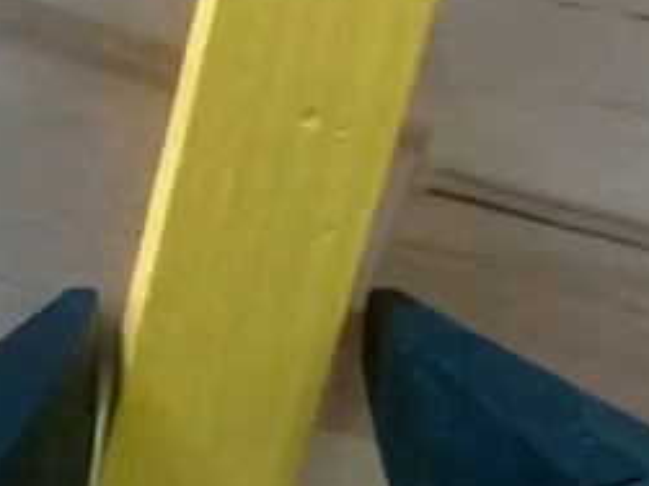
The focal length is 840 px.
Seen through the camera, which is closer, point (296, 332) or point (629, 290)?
point (296, 332)

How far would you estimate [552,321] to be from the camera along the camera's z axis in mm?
122

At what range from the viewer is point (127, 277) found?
10.5 cm

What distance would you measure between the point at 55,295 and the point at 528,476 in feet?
0.196

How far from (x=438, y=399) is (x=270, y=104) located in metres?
0.035

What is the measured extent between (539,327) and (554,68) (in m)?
0.035

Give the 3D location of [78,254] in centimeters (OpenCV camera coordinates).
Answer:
(-3.1, 0.2, 10.3)

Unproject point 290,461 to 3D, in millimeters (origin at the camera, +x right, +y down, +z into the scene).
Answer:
(-5, 27, 106)

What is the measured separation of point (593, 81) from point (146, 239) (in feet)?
0.198

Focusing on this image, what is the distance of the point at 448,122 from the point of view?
0.110 m

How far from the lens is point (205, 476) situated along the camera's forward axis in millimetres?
104

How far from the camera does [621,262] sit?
122 millimetres

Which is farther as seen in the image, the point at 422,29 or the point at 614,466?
the point at 422,29

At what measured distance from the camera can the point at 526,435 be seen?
0.074 m

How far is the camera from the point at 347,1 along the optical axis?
9.1 cm

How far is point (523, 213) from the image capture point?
117mm

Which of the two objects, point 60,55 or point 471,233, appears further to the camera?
point 471,233
